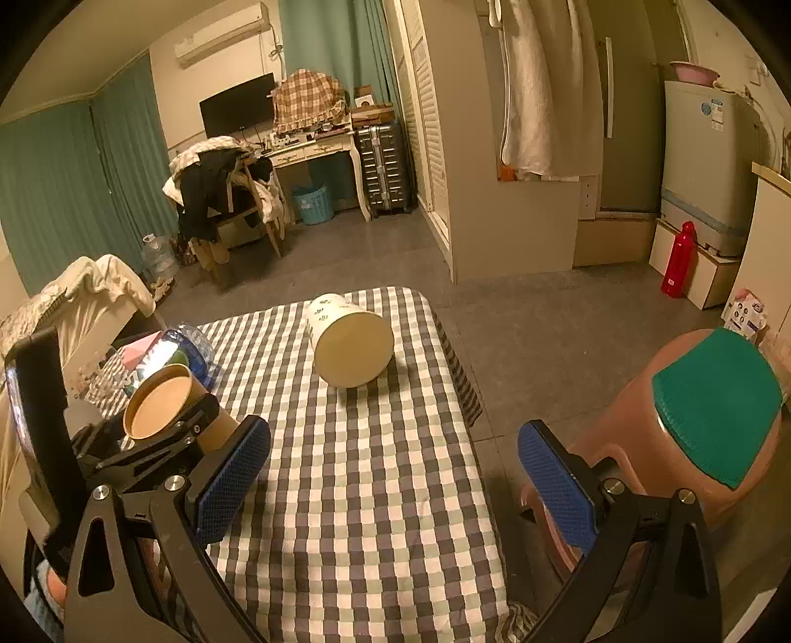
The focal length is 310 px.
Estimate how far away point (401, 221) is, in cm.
206.2
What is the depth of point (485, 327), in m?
1.085
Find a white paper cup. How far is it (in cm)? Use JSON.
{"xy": [352, 342], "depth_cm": 24.8}
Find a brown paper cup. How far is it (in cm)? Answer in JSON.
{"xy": [171, 389], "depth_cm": 18.1}
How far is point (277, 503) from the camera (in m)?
0.187
